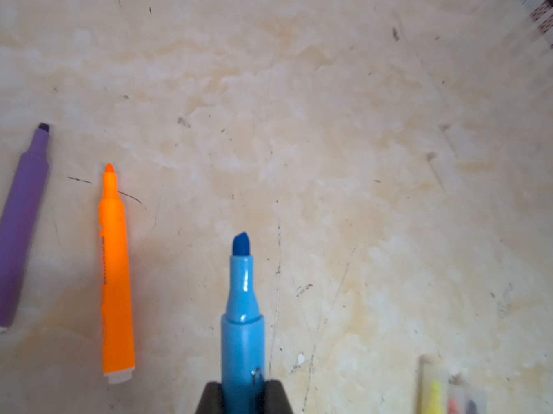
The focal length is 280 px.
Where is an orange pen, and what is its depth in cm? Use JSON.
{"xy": [115, 276], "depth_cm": 15.4}
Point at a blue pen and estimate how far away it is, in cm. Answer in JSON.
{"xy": [242, 331], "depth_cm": 8.4}
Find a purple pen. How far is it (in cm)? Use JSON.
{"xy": [13, 237], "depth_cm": 14.7}
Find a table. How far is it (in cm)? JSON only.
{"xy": [397, 170], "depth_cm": 26.9}
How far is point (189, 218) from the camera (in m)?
0.191
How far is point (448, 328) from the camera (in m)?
0.227
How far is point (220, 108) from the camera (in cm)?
23.0
